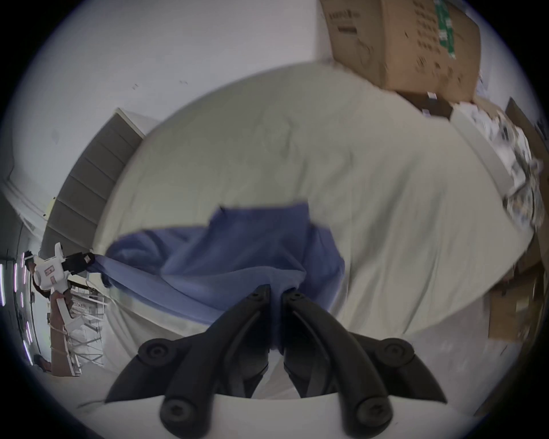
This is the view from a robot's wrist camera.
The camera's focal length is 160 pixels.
**Tell me the distance from the viewpoint to the spot at (351, 180). Answer in cm. No need to be exact. Number only.**
22

**From the spot at (351, 180), how far is the spot at (150, 121) (cm)? No need to be exact. Number only.**
141

**Camera distance of the spot at (353, 217) (cm)? No need to be exact. Number only.**
20

**From the spot at (334, 252), how far is the spot at (192, 188) (cm)? No need to be exact. Number only.**
31

**Measure how far the spot at (163, 165) and the spot at (355, 259) are from each other. Answer in cm. No need to be exact. Number only.**
58

**Looking at this photo, what's the depth of the spot at (334, 252) (cm)? No need to be exact. Number only.**
18

